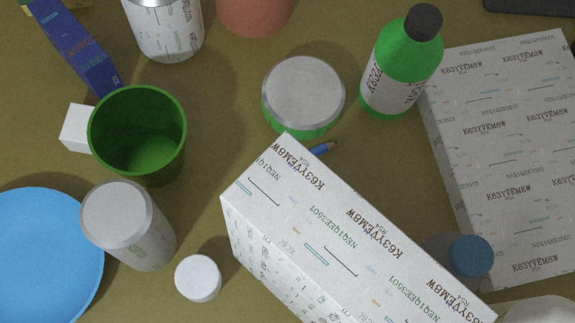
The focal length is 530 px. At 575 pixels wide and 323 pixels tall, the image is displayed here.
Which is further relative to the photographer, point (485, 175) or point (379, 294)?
point (485, 175)

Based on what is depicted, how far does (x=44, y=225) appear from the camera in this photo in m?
0.505

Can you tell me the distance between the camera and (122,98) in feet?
1.575

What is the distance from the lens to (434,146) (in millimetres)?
553

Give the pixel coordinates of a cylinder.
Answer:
(198, 278)

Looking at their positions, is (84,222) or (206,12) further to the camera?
(206,12)

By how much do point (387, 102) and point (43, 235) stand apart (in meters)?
0.356

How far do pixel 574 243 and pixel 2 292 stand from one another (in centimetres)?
53.4

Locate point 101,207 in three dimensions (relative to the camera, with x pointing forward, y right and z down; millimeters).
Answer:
(385, -135, 33)

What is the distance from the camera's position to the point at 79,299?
475mm

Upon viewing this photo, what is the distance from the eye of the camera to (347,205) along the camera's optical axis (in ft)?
1.000

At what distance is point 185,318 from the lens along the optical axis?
490 mm

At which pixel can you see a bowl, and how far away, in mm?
(32, 265), 494 mm

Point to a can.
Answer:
[127, 225]

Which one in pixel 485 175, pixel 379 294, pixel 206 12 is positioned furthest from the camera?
pixel 206 12

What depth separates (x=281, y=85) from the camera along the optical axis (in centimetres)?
53.5

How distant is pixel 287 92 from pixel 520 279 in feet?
0.925

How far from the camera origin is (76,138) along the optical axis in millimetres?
505

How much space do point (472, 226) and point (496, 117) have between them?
119 mm

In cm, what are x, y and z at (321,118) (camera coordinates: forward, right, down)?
(52.6, 3.4, -4.2)
